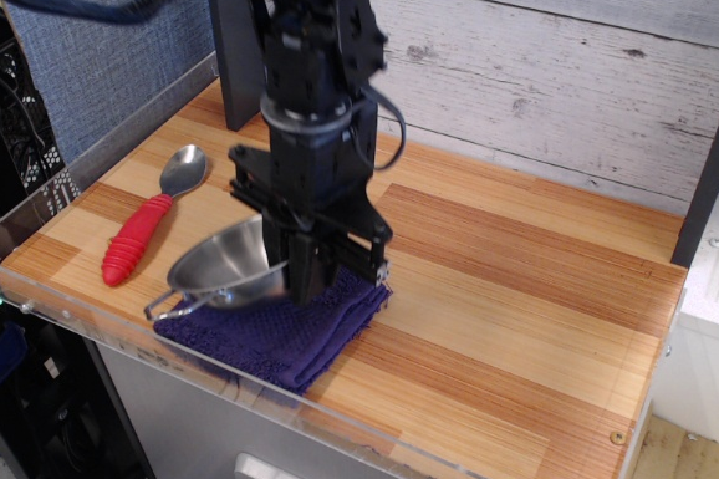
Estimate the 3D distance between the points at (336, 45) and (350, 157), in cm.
6.0
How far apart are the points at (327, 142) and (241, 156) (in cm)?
6.3
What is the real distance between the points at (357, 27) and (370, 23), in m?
0.006
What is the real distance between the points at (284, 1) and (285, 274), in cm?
13.8
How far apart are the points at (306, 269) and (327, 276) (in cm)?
3.1
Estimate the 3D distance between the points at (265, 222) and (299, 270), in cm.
2.9
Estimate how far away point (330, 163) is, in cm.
34.3
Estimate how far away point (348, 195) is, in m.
0.359
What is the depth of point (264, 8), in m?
0.311
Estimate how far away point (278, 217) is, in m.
0.371
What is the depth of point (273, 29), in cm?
30.8
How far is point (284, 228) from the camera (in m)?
0.371
